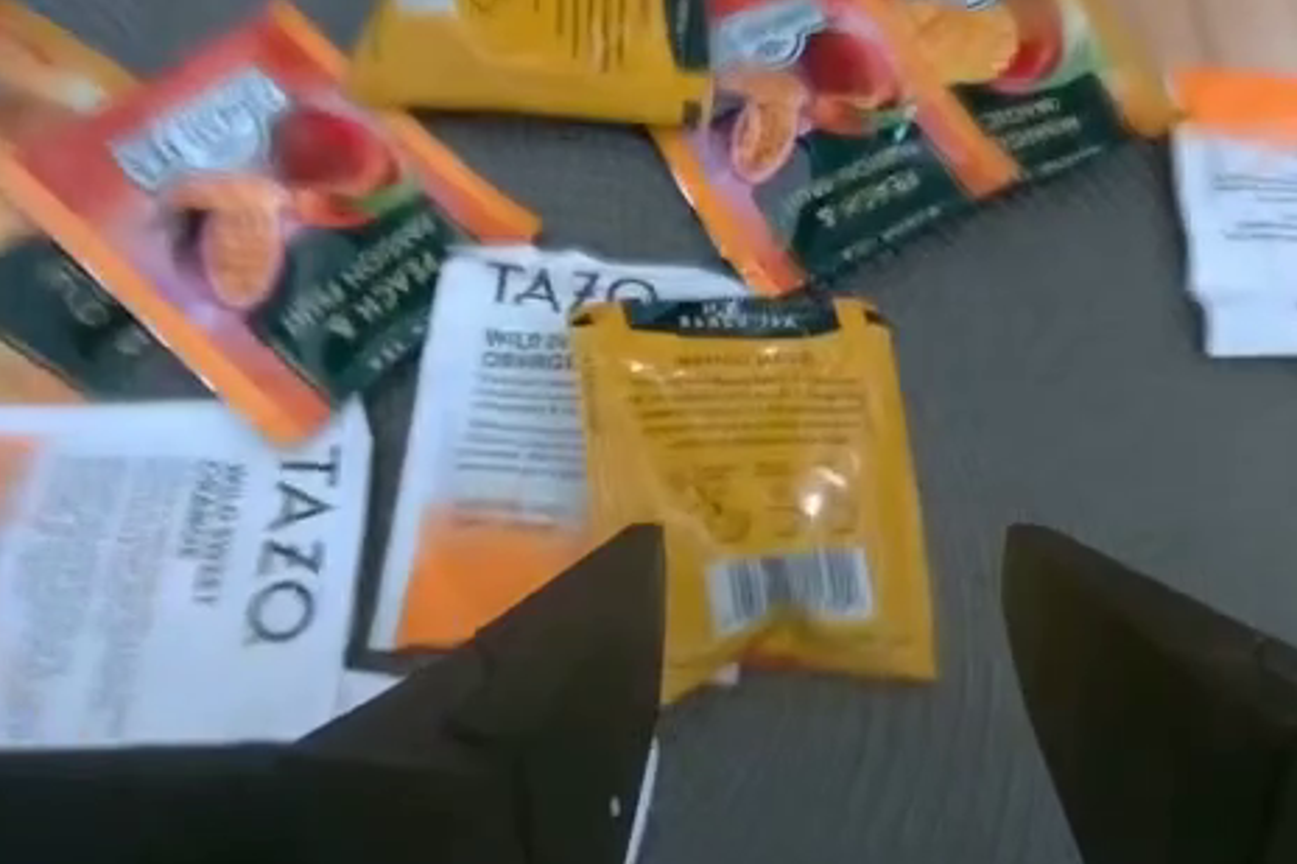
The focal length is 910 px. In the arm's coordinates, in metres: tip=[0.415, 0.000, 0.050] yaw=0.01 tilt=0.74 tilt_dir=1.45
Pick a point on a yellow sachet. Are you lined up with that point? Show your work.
Yellow sachet: pixel (758, 485)
Spot straight below the gripper: (786, 618)
Offset right in the picture ≈ -0.005 m
Offset up in the picture ≈ 0.024 m
Picture right, in the arm's axes = (cos(yaw), sin(yaw)) = (cos(0.01), sin(0.01)) = (1.000, 0.010)
Picture up, in the arm's axes = (-sin(yaw), cos(yaw)) = (-0.010, 1.000)
Move = offset right × picture right + offset up × picture up = -0.005 × (1.000, 0.010) + 0.024 × (-0.010, 1.000) = (-0.005, 0.024) m
New position = tip + move = (0.415, 0.000) + (-0.005, 0.024) = (0.410, 0.024) m
Length of the move = √((-0.005)² + 0.024²) = 0.025 m
Lined up (within 0.02 m)? 0.025 ≥ 0.02, so no
